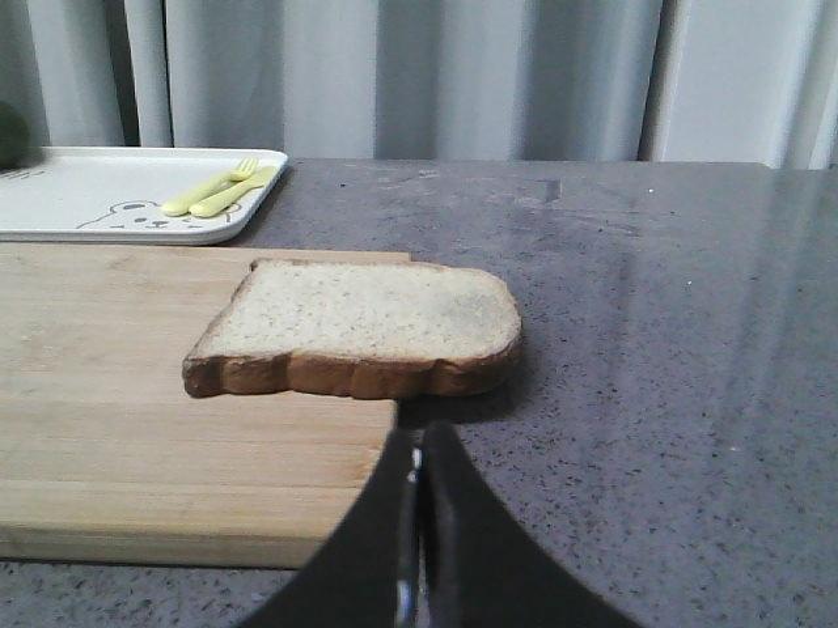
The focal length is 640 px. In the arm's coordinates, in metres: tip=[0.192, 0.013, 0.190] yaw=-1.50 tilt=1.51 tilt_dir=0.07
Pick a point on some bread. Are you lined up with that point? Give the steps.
Bread: pixel (360, 326)
Where the gripper would land if it went straight down: below the picture
Offset right in the picture: about -0.031 m
Offset up in the picture: about 0.162 m
Picture right, in the arm's axes = (cos(yaw), sin(yaw)) = (cos(-1.50), sin(-1.50)) = (0.071, -0.997)
Picture up, in the arm's axes = (-sin(yaw), cos(yaw)) = (0.997, 0.071)
Move = offset right * picture right + offset up * picture up = -0.031 * (0.071, -0.997) + 0.162 * (0.997, 0.071) = (0.159, 0.042) m
Target = tip + move = (0.192, 0.013) + (0.159, 0.042) = (0.351, 0.055) m
Length of the move = sqrt(0.159^2 + 0.042^2) = 0.164 m
Lined up (within 0.02 m)? 0.164 >= 0.02, so no
